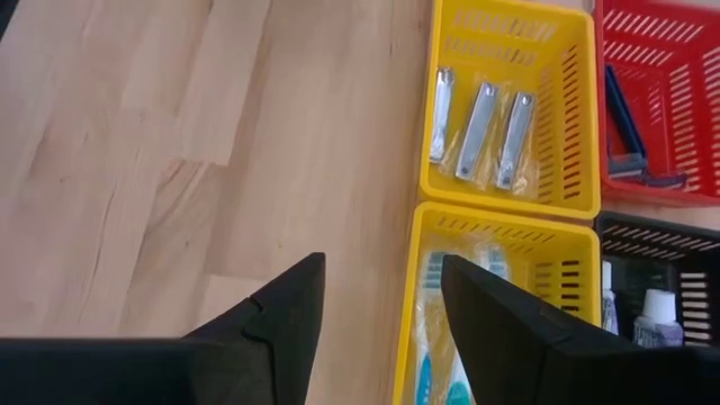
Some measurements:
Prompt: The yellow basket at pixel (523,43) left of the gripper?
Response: No.

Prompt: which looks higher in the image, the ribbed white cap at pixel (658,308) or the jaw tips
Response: The jaw tips.

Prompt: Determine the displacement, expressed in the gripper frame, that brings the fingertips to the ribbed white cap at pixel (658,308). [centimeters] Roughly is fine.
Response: 19 cm to the right; 9 cm down; 11 cm forward.

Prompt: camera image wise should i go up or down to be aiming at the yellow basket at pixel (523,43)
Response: Up.

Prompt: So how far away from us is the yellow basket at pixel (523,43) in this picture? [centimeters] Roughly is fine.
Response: Roughly 28 cm.

